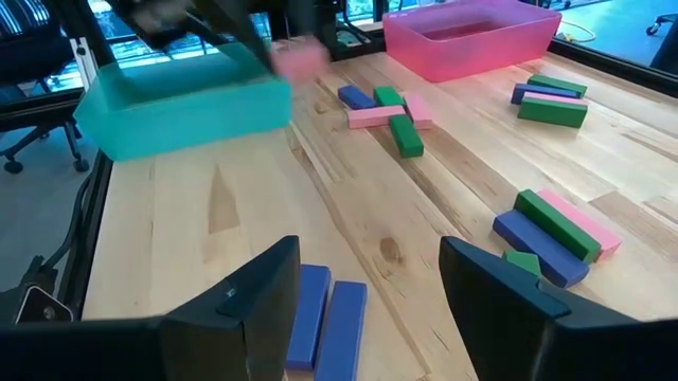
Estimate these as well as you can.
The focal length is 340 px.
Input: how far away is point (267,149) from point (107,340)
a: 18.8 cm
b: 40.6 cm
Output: b
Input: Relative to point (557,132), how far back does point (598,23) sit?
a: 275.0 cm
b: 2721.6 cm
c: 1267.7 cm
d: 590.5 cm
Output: a
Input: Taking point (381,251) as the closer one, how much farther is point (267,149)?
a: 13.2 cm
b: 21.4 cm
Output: a
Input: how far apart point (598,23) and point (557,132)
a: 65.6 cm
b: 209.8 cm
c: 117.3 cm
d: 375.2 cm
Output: d
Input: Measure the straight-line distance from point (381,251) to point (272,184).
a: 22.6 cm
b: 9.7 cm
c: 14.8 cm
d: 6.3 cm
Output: c
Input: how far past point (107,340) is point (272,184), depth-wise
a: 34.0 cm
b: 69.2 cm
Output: a
